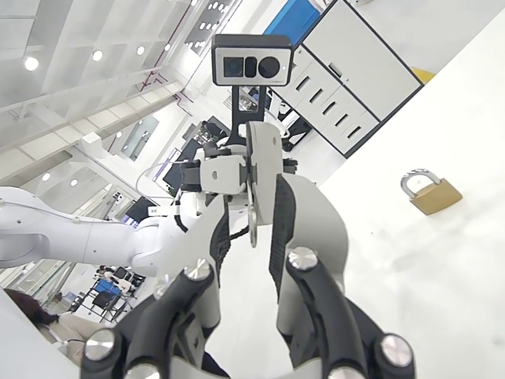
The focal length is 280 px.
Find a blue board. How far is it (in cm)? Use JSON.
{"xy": [296, 17], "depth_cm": 179.7}
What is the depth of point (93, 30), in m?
4.035
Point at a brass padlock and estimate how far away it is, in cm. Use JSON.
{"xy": [433, 197], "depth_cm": 31.9}
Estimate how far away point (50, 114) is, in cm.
436.5
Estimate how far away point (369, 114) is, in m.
2.066
